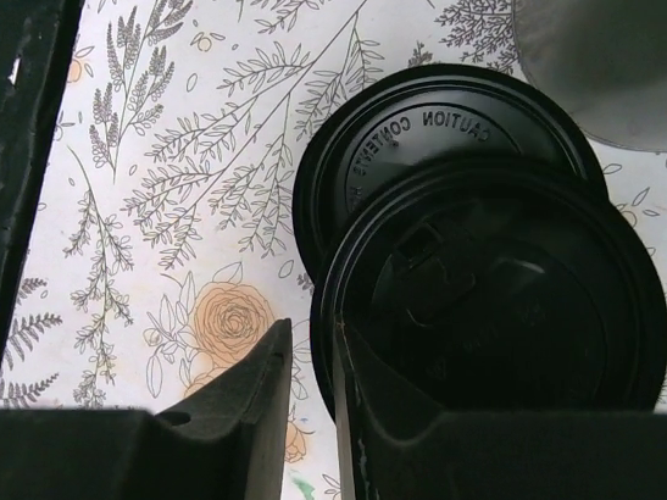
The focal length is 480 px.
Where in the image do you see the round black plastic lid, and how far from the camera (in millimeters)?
(499, 300), 141 millimeters

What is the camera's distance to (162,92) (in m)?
0.21

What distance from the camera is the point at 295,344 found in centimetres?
20.5

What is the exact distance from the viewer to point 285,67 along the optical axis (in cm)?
19.7

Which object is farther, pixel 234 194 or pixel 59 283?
pixel 59 283

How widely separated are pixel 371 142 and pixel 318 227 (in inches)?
1.30

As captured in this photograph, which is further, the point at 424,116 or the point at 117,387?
the point at 117,387

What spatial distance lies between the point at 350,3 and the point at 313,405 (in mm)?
165

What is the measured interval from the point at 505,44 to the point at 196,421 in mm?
170

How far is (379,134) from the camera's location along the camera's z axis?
0.16 meters

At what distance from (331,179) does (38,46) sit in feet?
0.56

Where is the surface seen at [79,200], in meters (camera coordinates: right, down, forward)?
(-0.120, -0.023, 0.222)

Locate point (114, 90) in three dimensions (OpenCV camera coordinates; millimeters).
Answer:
(-99, -72, 214)

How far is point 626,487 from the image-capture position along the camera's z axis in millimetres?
31

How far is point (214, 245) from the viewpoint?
0.21 m

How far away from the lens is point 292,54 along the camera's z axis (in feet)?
0.64

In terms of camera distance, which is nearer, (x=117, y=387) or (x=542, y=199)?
(x=542, y=199)

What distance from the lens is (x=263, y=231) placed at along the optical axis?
20.4cm
